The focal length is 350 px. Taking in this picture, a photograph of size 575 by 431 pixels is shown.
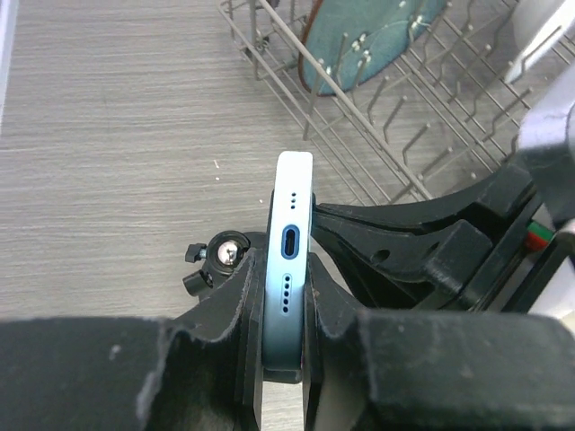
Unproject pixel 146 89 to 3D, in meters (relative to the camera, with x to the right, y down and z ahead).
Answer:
(-0.169, -0.153, 0.419)

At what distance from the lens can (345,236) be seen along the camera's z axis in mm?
169

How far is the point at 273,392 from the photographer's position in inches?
13.55

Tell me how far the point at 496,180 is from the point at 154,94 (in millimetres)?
403

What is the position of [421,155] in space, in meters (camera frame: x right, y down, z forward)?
(0.158, -0.073, 0.417)

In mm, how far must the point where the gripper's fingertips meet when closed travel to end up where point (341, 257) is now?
46

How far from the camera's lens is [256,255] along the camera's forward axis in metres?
0.136

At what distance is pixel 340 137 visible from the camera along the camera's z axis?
0.418m

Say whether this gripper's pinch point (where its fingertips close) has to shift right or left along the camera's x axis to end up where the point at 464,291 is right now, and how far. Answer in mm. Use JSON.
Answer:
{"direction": "right", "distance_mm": 53}

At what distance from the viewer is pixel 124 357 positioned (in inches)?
1.23

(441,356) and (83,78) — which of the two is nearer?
(441,356)

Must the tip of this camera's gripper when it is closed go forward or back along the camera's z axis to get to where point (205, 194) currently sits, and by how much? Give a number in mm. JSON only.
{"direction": "forward", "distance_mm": 242}

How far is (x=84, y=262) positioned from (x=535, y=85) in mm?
577

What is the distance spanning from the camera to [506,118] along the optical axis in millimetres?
430

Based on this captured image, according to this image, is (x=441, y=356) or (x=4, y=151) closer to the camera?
(x=441, y=356)

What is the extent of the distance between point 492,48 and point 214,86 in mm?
362

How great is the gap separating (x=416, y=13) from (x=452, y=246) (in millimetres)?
351

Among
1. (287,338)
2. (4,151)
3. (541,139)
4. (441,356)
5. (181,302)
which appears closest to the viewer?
(441,356)

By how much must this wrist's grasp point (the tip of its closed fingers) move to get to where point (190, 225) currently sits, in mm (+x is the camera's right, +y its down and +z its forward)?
(-103, -9, 232)

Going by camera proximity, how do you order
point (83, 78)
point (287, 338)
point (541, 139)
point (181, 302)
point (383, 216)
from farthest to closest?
point (83, 78) → point (181, 302) → point (383, 216) → point (287, 338) → point (541, 139)

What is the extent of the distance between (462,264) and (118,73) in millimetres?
451

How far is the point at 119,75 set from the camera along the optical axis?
0.421 m

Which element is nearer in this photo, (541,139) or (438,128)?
(541,139)

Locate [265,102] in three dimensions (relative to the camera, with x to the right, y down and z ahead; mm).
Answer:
(-27, -138, 424)

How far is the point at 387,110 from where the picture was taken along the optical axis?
429 mm

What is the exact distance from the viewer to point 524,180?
0.111 m

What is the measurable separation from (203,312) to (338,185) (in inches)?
13.18
